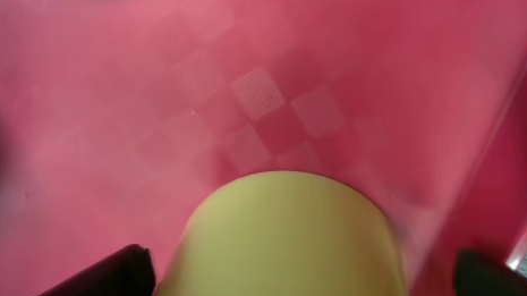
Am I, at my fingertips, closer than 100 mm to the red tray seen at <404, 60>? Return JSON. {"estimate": true}
